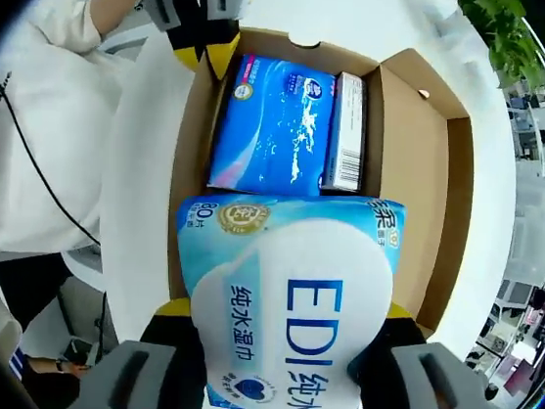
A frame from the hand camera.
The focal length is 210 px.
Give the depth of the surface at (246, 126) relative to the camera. 16.1 cm.
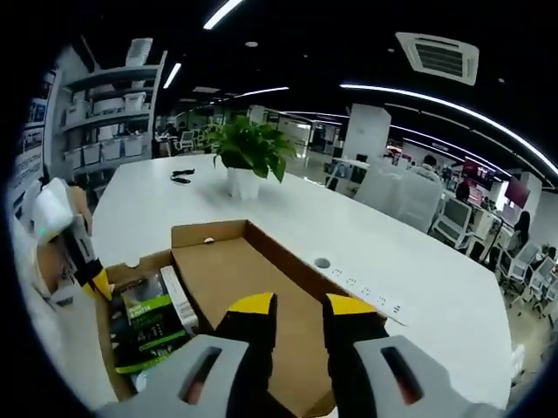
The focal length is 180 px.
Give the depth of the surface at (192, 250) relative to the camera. 26.8 cm.
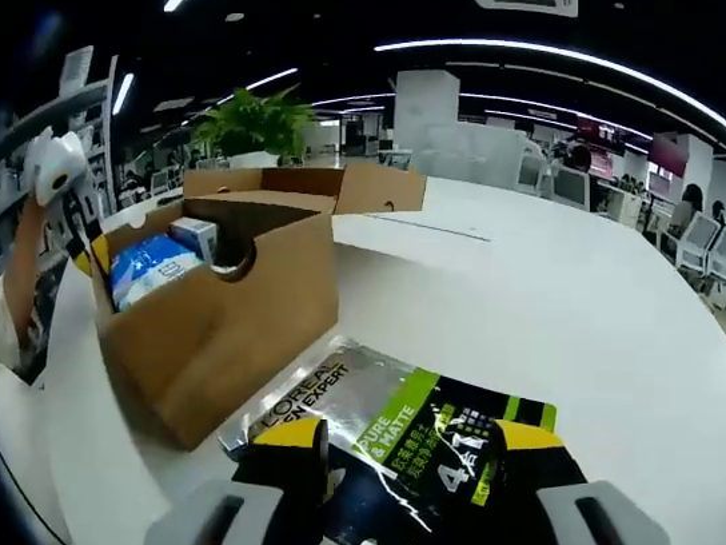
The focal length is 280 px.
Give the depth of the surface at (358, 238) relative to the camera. 52.3 cm.
